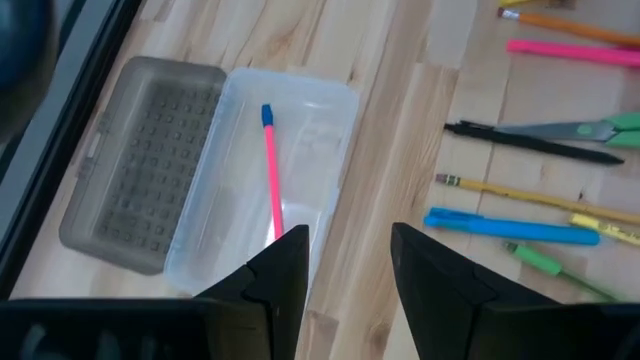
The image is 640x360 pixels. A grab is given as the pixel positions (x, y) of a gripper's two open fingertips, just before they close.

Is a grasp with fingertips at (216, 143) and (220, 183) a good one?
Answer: No

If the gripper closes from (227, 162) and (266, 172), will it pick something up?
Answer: No

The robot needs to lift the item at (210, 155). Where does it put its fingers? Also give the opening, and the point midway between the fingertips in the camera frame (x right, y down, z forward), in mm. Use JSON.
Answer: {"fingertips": [[260, 156], [287, 159]], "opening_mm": 29, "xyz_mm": [-49, -26, 329]}

